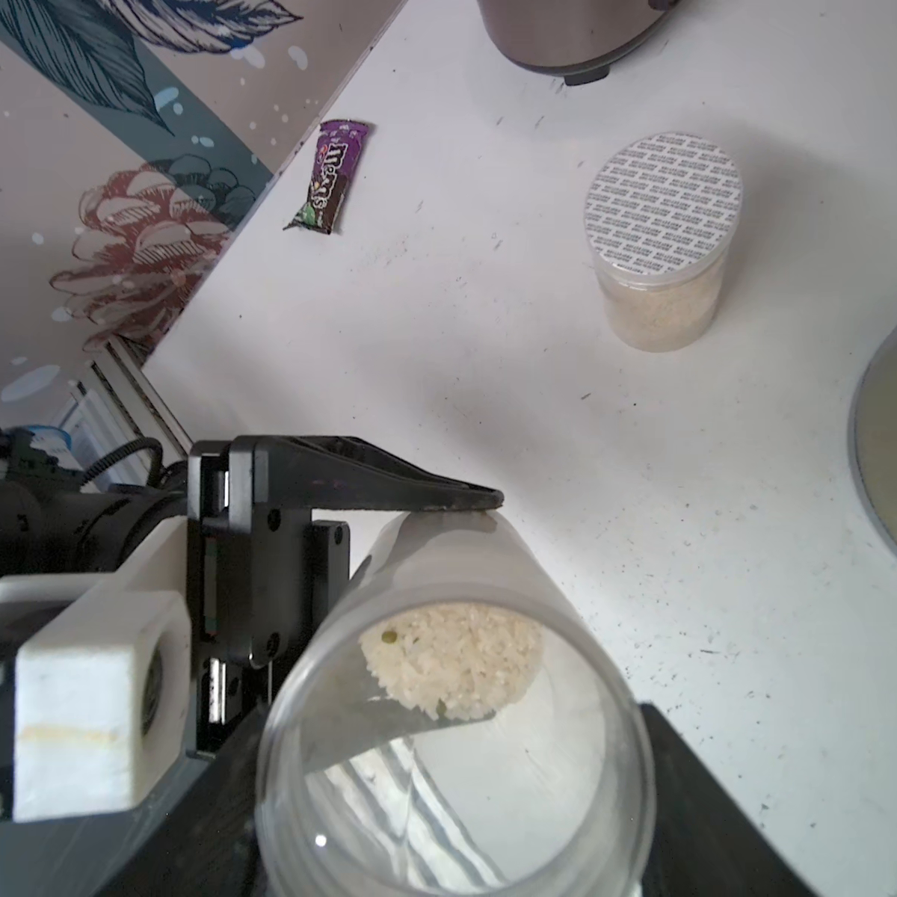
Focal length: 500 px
Aligning the fingers with the wider jar, as seen in the wrist camera, takes a vertical move of 2.2in up.
The wider jar is positioned to the gripper's right.
Only counting the approach direction, the wider jar is forward of the fingertip plane by 9.4in.
